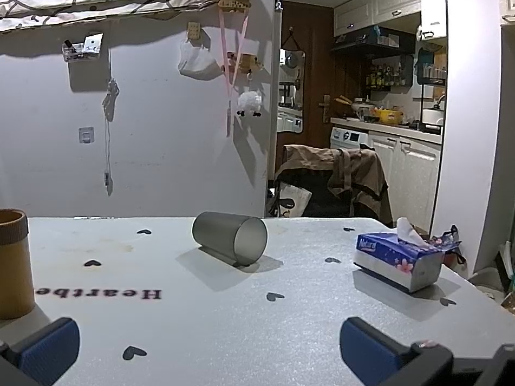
> Let's figure out how wide the grey metal cup at pixel (238, 237) is. Measure in centimetres. Digits only.
7.1
> Please estimate the real-world length of the grey metal cup at pixel (238, 237), taking its longest visible dimension. Measure in centimetres. Digits only.
12.5
> So how far away from us is the tissue box at pixel (410, 266) in this picture? Measure in centimetres. Digits only.
51.3
> Guess how far the grey metal cup at pixel (238, 237) is from the lens. Measure in centimetres. Digits only.
60.0
